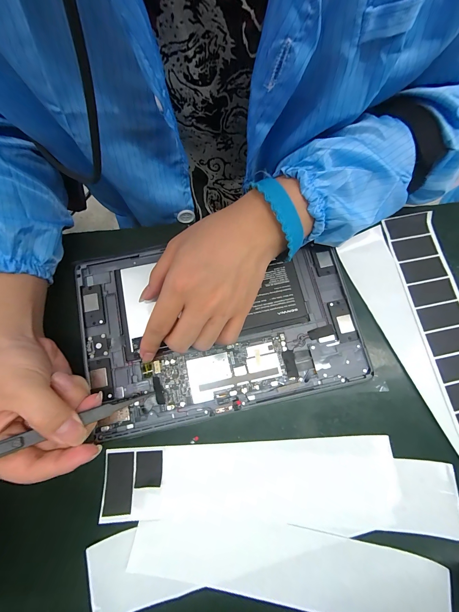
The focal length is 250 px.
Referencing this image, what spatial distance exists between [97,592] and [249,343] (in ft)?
0.78

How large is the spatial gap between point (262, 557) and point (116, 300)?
26.8cm

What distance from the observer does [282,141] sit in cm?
21.1

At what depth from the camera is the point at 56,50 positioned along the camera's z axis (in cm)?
15.1

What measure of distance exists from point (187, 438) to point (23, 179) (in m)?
0.29

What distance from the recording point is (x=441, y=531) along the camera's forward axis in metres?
0.21

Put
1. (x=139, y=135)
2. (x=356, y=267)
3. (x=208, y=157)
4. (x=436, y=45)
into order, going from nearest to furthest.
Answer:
(x=436, y=45) < (x=139, y=135) < (x=208, y=157) < (x=356, y=267)

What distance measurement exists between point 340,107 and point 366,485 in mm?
310

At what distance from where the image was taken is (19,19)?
137mm

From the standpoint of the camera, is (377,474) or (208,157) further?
(208,157)

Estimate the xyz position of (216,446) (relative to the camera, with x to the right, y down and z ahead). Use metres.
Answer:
(-0.012, 0.136, 0.239)

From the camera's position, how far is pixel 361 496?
22.4 cm

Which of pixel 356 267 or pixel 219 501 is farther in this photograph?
pixel 356 267

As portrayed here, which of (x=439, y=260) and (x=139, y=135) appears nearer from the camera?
(x=139, y=135)

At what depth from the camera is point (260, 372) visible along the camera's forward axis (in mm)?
229

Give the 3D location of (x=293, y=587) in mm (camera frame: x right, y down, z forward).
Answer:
(55, 239, 210)

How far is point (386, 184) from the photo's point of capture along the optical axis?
19.8 centimetres

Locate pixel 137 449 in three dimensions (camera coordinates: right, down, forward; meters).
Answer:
(-0.087, 0.136, 0.236)

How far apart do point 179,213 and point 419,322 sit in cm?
28.7

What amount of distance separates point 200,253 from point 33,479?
0.19m

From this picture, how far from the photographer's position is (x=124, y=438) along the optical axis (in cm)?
21.4

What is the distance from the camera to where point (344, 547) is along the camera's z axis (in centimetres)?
21.9

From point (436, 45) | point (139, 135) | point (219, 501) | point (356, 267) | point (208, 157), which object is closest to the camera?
point (436, 45)
